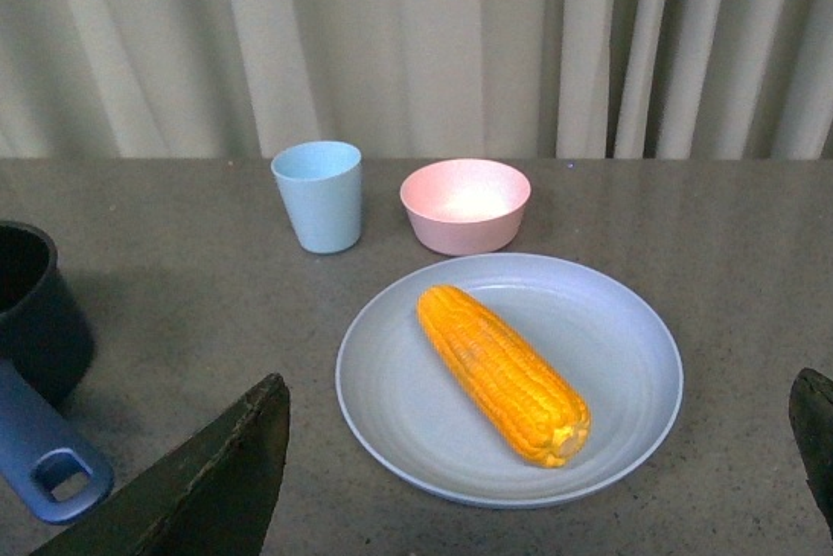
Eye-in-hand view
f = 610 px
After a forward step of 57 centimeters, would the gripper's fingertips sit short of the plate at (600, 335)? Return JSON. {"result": false}
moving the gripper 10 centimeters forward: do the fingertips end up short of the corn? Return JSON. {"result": true}
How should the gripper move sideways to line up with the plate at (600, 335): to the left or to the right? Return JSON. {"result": "right"}
